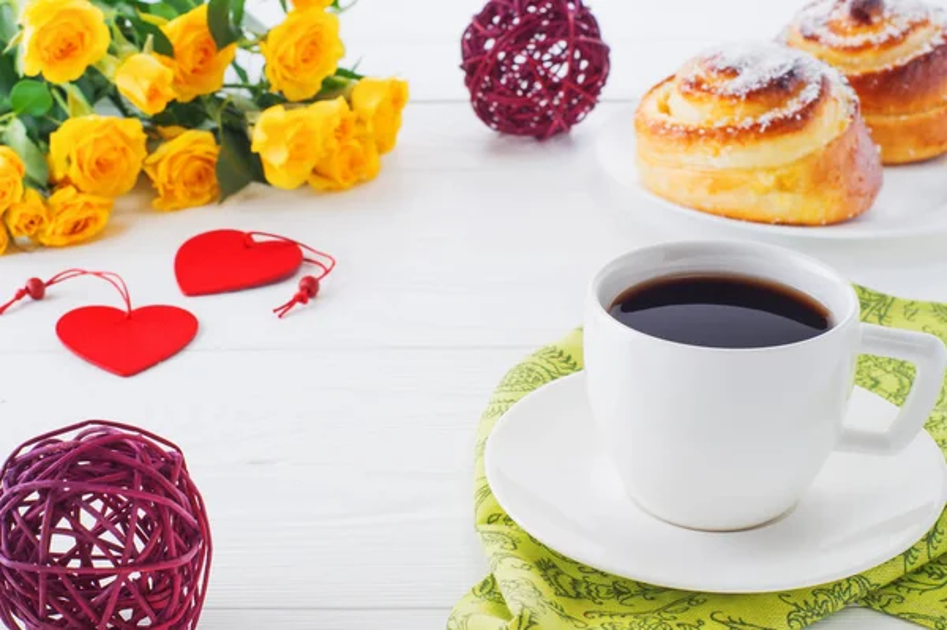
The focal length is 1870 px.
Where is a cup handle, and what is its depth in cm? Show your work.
Position in the image: (919, 390)
Edges: (881, 453), (917, 333)
Size in pixels = sqrt((917 - 881)^2 + (453 - 333)^2) = 125 px
Real size: about 3.7 cm
Depth = focal length * real size / size in pixels = 1870 * 3.7 / 125 = 55.4 cm
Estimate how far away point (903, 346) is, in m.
0.556
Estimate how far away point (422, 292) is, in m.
0.749
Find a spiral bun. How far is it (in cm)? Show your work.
Position in the image: (758, 138)
Edges: (638, 116), (878, 160)
Size in pixels = sqrt((878 - 638)^2 + (160 - 116)^2) = 244 px
Real size: about 10.0 cm
Depth = focal length * real size / size in pixels = 1870 * 10.0 / 244 = 76.6 cm
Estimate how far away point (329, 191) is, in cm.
84.8
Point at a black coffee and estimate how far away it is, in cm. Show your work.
Position in the image: (720, 311)
Edges: (611, 305), (827, 318)
Size in pixels = sqrt((827 - 611)^2 + (318 - 305)^2) = 216 px
Real size: about 6.6 cm
Depth = focal length * real size / size in pixels = 1870 * 6.6 / 216 = 57.1 cm
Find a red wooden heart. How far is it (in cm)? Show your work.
Position in the image: (127, 335)
Edges: (59, 337), (196, 333)
Size in pixels = sqrt((196 - 59)^2 + (337 - 333)^2) = 137 px
Real size: about 5.2 cm
Depth = focal length * real size / size in pixels = 1870 * 5.2 / 137 = 71.0 cm
